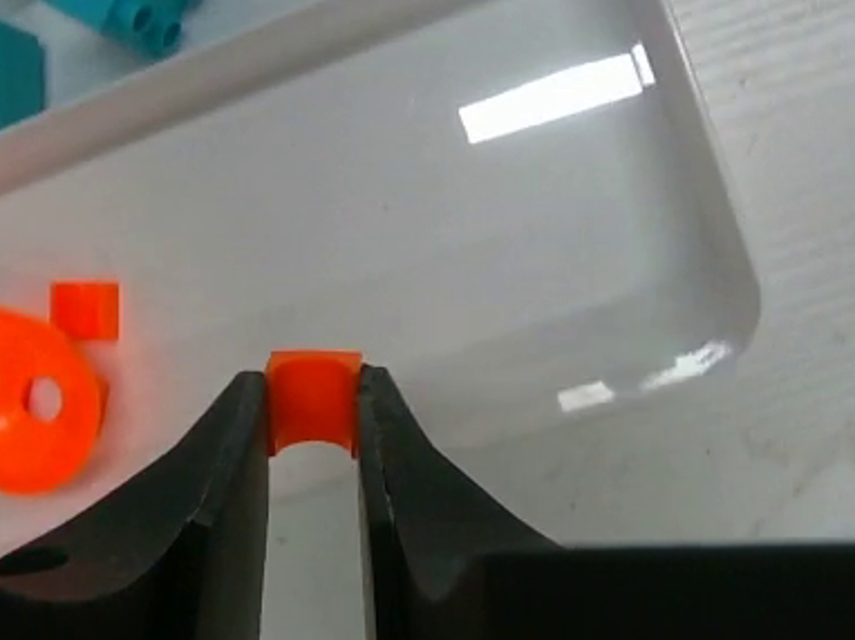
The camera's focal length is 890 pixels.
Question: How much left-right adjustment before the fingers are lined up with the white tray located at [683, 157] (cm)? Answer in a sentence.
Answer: To line the gripper up with the white tray, it needs to move 8.4 centimeters right.

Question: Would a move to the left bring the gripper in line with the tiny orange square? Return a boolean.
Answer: True

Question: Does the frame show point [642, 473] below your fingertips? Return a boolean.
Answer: True.

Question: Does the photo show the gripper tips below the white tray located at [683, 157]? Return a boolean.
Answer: True.

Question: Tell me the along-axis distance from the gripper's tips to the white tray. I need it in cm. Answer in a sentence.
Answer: Ignoring sideways offset, the white tray is ahead of the fingertips along the approach axis by 7.1 centimeters.

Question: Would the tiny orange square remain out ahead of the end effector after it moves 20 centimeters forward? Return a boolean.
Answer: False

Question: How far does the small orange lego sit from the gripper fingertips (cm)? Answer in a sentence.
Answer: The small orange lego is located 0.3 centimeters from the end effector's fingertips.

